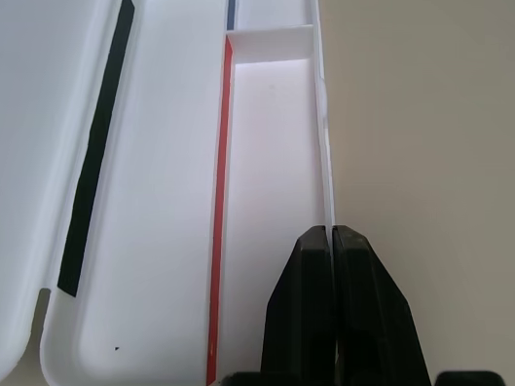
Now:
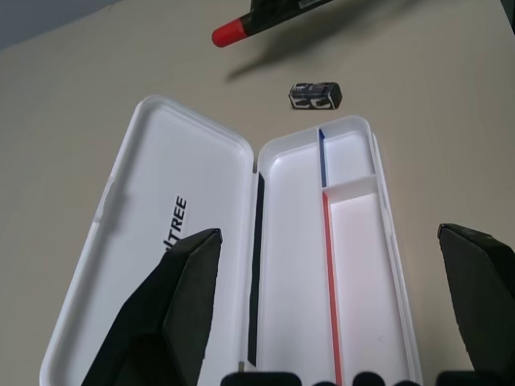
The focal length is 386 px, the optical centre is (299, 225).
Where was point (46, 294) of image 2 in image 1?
out of view
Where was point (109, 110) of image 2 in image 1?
out of view
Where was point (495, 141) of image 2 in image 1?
out of view
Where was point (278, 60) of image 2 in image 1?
out of view
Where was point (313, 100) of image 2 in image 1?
out of view
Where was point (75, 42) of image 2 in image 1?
out of view
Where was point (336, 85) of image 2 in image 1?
out of view
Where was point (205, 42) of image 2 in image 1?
out of view
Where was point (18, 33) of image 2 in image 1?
out of view
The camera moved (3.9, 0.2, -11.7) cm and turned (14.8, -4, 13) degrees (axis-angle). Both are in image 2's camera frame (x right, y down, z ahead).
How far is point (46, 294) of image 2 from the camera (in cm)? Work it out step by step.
Match in image 1: out of view, so can't triangulate
Depth by eye ≈ 30.4 cm
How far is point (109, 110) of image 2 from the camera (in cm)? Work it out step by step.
Match in image 1: out of view, so can't triangulate
Depth by eye ≈ 45.6 cm
